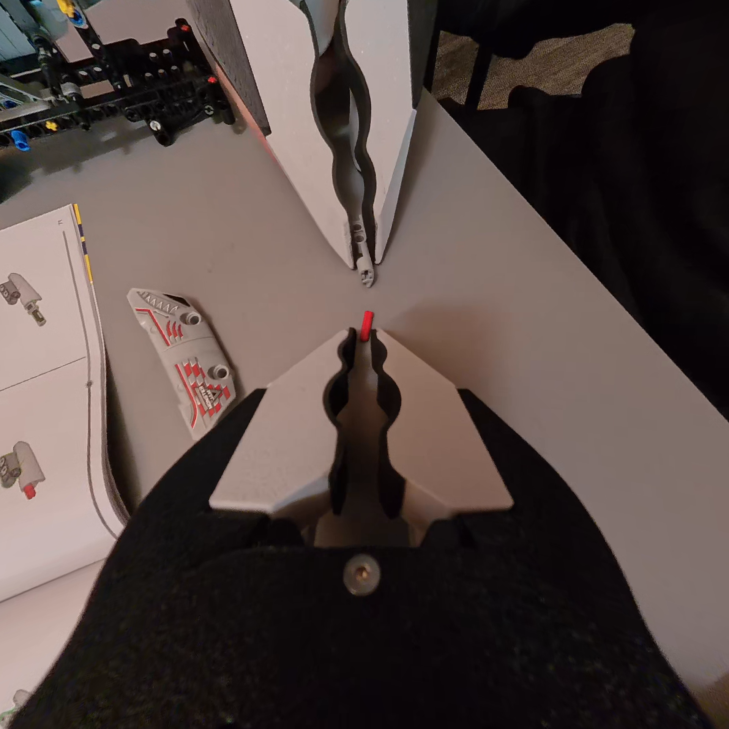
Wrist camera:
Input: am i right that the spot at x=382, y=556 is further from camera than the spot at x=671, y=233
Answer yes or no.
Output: no
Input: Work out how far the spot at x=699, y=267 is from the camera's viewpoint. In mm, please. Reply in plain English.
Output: Relative to the camera, the spot at x=699, y=267 sits at a depth of 152 millimeters.
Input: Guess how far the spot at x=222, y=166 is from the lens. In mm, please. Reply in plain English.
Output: Along the camera's viewing axis, the spot at x=222, y=166 is 185 millimeters out.
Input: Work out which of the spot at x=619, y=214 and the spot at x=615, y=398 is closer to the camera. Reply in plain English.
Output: Comparing how far the spot at x=619, y=214 and the spot at x=615, y=398 are from the camera, the nearer is the spot at x=615, y=398.
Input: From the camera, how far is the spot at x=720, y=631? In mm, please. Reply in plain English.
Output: The distance between the lens and the spot at x=720, y=631 is 118 millimeters.
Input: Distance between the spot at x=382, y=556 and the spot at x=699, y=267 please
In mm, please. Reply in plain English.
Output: Going straight from the spot at x=382, y=556 to the spot at x=699, y=267 covers 207 millimeters.
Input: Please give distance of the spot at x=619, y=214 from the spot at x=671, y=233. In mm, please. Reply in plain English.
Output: distance from the spot at x=619, y=214 to the spot at x=671, y=233 is roughly 31 millimeters
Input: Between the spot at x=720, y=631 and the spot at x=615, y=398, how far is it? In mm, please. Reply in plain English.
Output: The spot at x=720, y=631 lies at a distance from the spot at x=615, y=398 of about 93 millimeters.
